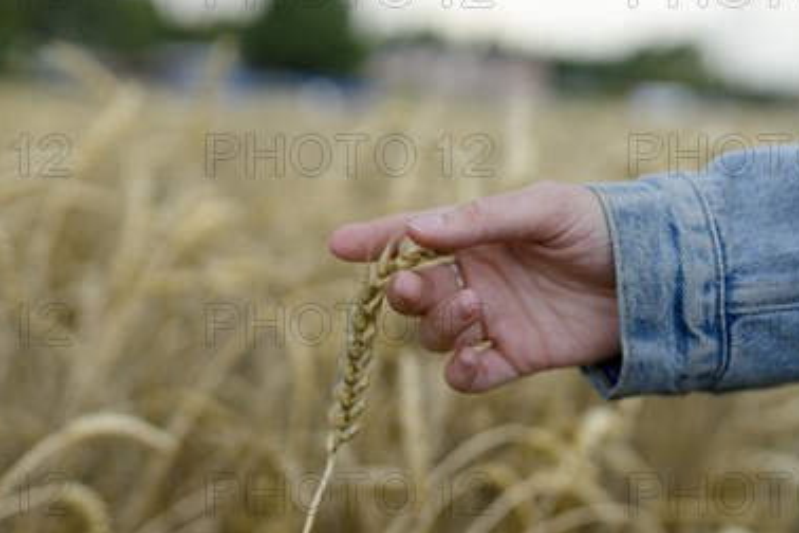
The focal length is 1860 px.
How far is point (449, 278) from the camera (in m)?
1.046
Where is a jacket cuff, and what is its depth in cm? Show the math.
Pixel: (664, 288)
Opposite edges: (660, 174), (666, 392)
Size in the image = √((666 - 660)² + (392 - 174)²) = 218 px
Physical size ≈ 11.5 cm
Depth = focal length × physical size / size in the image = 1860 × 11.5 / 218 = 98.1 cm
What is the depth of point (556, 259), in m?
1.017
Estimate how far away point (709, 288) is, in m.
0.975
